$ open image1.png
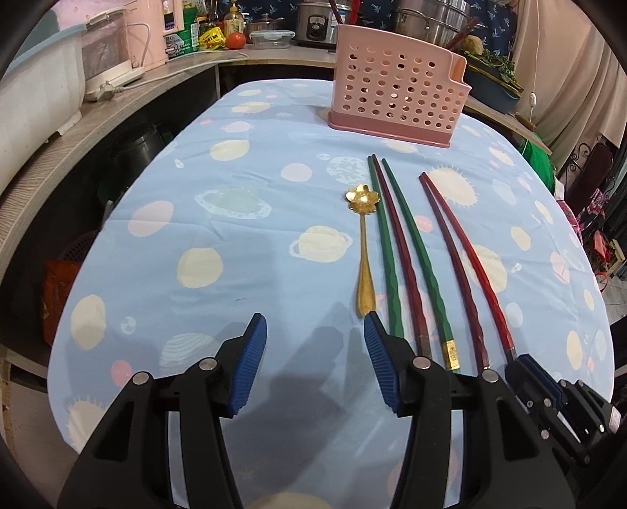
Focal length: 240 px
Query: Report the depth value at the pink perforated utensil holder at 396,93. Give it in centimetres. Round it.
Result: 24
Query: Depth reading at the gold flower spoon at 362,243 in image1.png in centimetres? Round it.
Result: 18
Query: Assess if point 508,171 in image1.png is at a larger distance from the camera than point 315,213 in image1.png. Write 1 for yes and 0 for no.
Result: 1
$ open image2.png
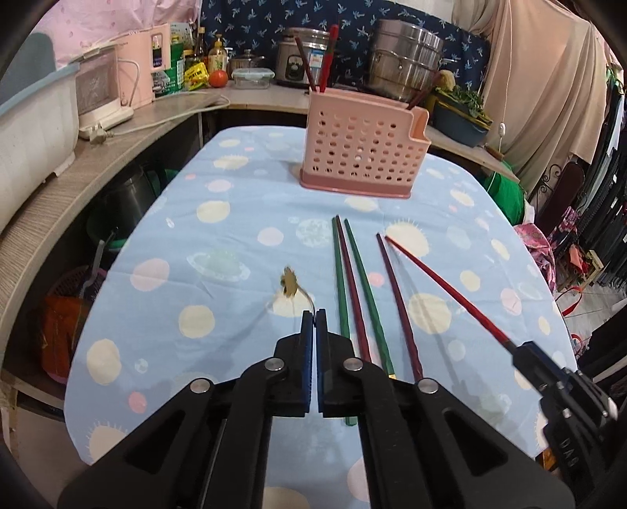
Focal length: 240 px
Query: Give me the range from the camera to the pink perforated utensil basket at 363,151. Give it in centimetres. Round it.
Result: 31
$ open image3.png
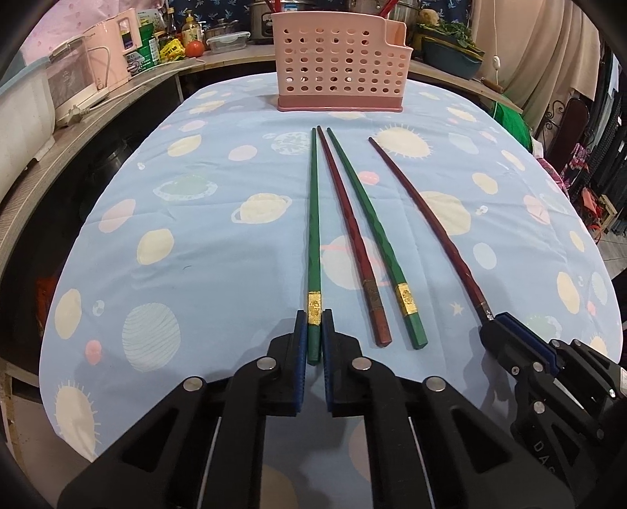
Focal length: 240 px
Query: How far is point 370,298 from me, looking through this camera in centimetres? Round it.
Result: 13
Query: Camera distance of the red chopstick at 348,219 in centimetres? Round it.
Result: 17
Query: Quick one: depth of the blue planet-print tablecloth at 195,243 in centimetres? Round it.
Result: 16
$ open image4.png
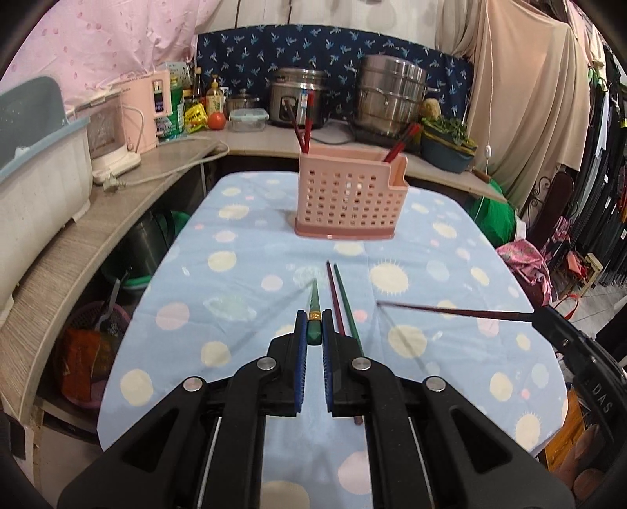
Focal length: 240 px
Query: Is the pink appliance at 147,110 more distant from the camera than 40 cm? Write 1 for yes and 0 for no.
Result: 1
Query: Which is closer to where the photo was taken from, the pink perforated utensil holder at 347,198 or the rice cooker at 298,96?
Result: pink perforated utensil holder
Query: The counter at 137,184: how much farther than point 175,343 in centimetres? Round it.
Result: 15
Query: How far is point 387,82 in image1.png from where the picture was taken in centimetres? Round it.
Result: 23
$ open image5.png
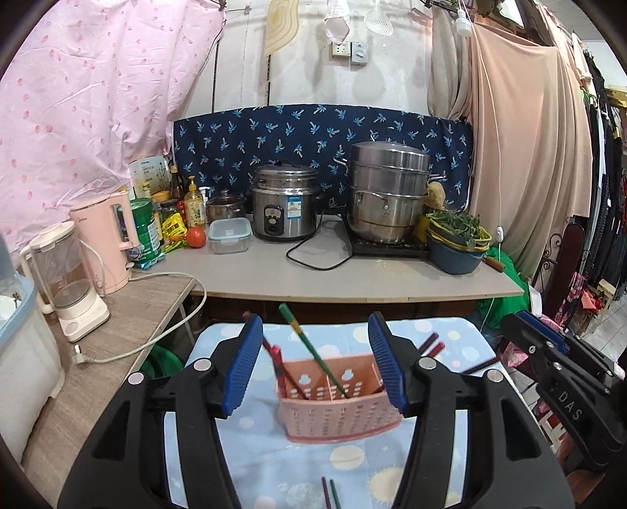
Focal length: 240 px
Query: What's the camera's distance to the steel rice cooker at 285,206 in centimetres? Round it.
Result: 79
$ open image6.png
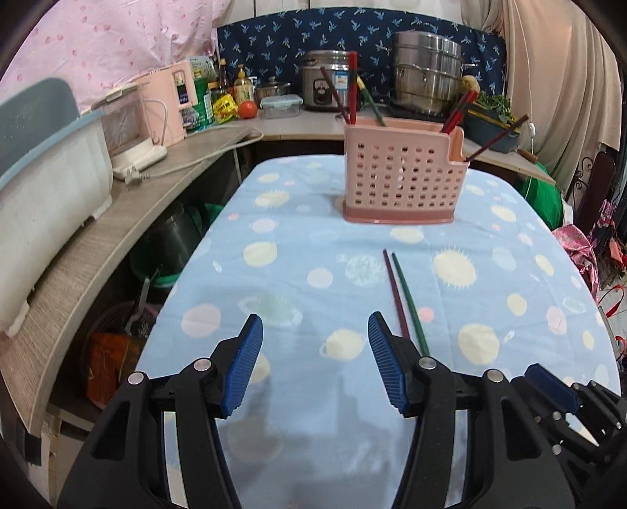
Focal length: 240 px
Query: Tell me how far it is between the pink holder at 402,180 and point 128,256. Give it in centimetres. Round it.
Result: 71
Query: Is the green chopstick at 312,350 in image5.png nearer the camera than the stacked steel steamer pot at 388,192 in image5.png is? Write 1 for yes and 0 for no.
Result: 1
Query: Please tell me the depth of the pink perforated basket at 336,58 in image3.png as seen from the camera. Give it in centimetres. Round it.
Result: 23
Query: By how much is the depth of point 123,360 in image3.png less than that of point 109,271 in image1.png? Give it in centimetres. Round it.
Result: 4
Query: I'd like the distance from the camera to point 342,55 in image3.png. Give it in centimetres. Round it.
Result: 22
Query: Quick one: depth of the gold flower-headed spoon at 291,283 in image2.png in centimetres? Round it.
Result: 24
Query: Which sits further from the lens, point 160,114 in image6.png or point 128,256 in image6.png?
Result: point 128,256 in image6.png
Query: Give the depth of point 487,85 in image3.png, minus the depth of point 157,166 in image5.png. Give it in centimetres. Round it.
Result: -30
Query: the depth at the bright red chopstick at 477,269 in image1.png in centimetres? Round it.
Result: 17
